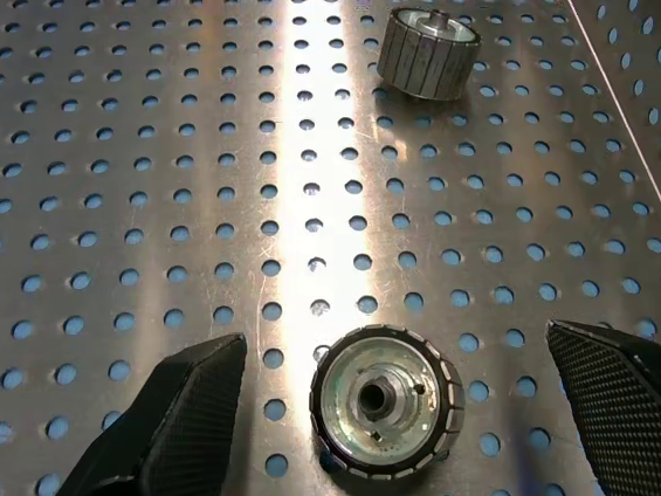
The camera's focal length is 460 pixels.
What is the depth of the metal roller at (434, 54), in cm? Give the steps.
Physical size ≈ 3.4 cm
Edges: (384, 42), (471, 64)
Apparent size = √((471 - 384)² + (64 - 42)²) = 90 px
Depth = focal length × physical size / apparent size = 460 × 3.4 / 90 = 17.4 cm
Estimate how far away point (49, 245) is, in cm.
14.8
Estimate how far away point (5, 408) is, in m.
0.13
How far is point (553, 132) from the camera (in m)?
0.18
